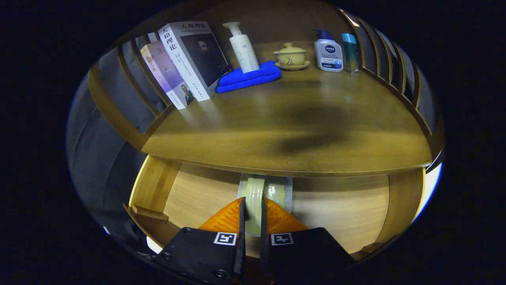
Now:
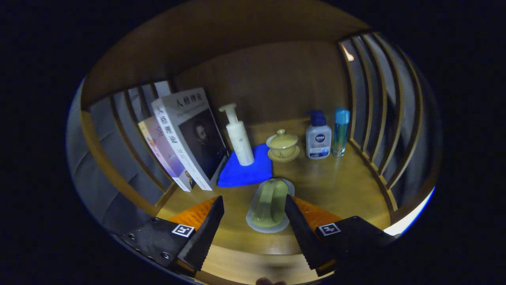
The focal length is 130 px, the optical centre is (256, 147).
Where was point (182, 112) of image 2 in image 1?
[185, 30]
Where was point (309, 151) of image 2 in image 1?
[320, 60]
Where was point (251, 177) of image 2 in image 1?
[256, 78]
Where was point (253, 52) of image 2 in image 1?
out of view
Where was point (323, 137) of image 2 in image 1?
[333, 48]
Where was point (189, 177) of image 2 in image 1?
[185, 91]
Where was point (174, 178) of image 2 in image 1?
[169, 92]
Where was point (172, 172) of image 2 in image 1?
[166, 86]
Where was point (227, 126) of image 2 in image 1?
[231, 38]
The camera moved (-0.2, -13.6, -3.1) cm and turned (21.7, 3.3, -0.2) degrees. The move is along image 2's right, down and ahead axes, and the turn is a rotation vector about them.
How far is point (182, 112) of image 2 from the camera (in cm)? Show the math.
In image 1: (185, 30)
Lens distortion: too large to triangulate
Estimated depth ≈ 22.4 cm
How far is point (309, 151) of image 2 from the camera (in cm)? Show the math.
In image 1: (320, 60)
Lens distortion: too large to triangulate
Estimated depth ≈ 29.7 cm
